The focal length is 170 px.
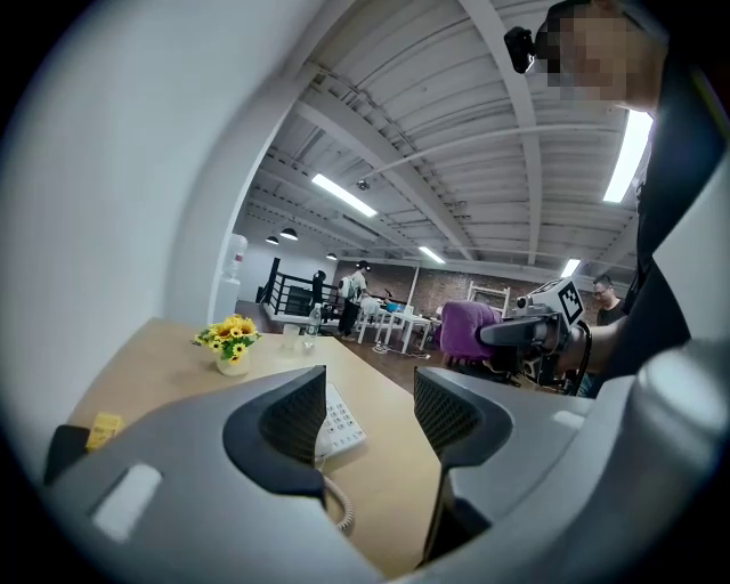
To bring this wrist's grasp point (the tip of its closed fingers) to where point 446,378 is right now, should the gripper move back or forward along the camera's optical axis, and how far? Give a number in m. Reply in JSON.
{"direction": "back", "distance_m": 0.038}

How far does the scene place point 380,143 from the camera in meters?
1.72

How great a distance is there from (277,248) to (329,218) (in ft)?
6.14

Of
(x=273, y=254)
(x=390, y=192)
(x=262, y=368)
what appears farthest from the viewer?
(x=273, y=254)

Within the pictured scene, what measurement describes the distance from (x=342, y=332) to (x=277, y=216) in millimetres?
4211

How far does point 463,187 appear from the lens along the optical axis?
2.22m

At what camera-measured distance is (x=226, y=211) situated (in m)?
0.85

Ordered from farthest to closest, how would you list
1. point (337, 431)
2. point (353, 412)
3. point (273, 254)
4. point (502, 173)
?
point (273, 254) > point (502, 173) > point (353, 412) > point (337, 431)

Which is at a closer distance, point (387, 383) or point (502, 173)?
point (387, 383)

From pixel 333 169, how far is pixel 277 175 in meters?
1.16

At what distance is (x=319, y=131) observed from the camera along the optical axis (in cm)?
185.5

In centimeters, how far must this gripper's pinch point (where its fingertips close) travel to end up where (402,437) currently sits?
47.3

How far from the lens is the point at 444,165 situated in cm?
194.3

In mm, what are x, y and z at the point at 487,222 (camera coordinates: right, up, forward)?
(2334, 1247, 2820)

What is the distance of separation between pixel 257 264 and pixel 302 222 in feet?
6.27

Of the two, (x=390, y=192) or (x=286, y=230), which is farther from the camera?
(x=286, y=230)

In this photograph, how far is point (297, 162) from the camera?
2.61m

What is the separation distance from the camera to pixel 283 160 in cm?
262.6

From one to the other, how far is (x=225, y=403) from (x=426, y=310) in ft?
17.51

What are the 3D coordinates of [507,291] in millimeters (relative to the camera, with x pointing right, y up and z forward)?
(3505, -103, 3616)

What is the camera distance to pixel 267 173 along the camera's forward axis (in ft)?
8.81

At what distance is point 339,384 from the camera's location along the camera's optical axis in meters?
0.60

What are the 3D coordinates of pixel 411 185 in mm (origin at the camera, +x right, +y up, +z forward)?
(627, 1444, 2188)

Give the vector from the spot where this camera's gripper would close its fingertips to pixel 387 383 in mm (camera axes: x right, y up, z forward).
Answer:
(81, -369, 583)

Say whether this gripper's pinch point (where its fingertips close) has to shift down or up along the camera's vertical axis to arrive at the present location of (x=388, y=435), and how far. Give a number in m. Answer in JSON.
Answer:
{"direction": "down", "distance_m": 0.360}

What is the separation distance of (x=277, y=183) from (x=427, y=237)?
13.275 ft

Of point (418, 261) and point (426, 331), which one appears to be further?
point (418, 261)
